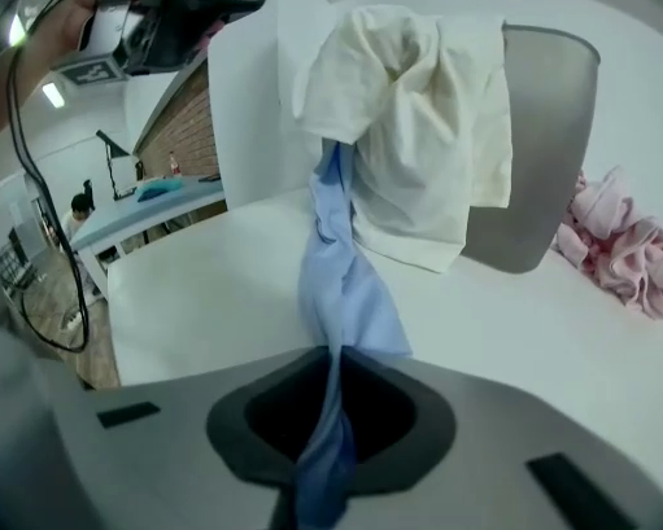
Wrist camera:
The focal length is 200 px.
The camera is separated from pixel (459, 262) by 0.19 m.
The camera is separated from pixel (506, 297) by 0.14 m.
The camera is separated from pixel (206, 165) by 1.09 m.
